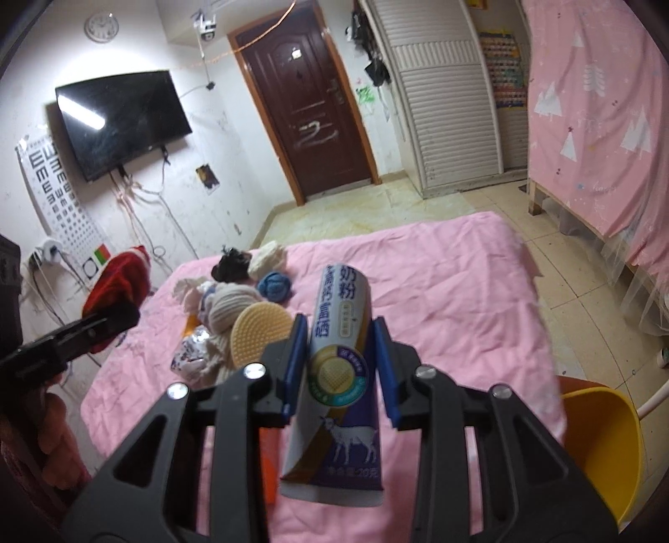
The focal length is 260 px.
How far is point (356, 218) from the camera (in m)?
2.045
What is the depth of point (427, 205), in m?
1.872
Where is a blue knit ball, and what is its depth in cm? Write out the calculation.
Pixel: (275, 285)
Edge pixels: (265, 276), (287, 298)
Span in pixels = √((287 - 265)² + (298 - 276)²) = 31 px
Actual span ≈ 3.5 cm
Depth = focal length · actual span / span in pixels = 260 · 3.5 / 31 = 29.4 cm
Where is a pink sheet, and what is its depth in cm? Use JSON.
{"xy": [454, 293], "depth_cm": 20.4}
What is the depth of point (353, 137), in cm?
225.8
